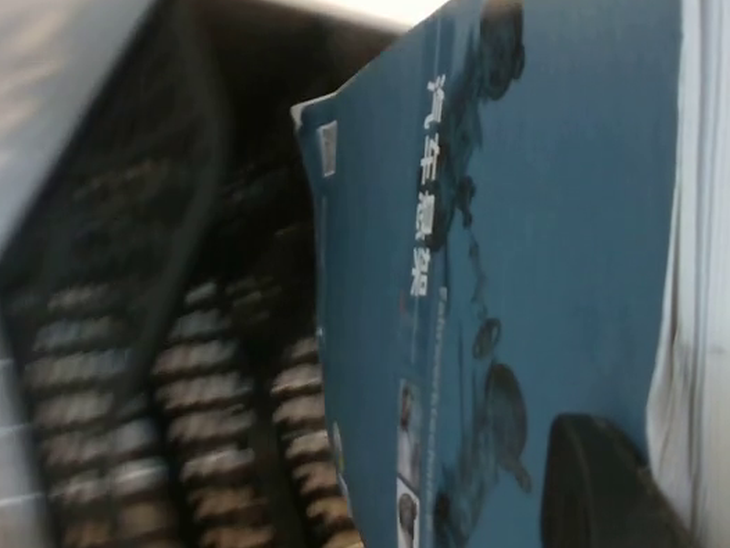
Input: Camera distance of the stand at 171,267?
Output: about 13.6 inches
Input: Give me the range from the camera to point 68,244.
Output: about 16.4 inches
Input: Point 150,6 to the stand at 171,267, how far?
Output: about 4.6 inches
Input: So how far away from us is point 197,343 in this picture?
Output: about 19.1 inches
Input: Depth of point 85,409 from the viewer?
Output: about 16.2 inches
